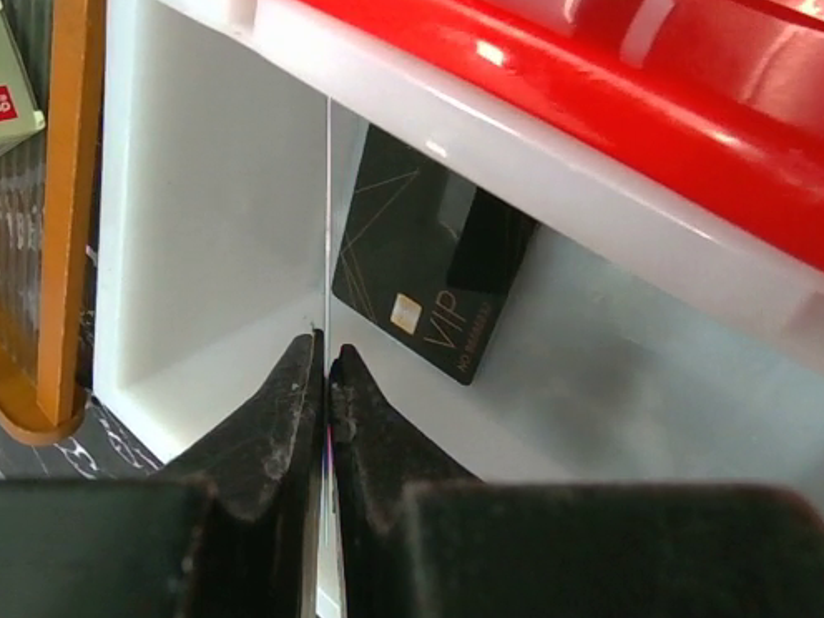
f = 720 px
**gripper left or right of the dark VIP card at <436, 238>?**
left

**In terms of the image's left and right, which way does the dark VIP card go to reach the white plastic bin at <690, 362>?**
right

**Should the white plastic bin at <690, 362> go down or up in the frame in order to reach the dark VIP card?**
up

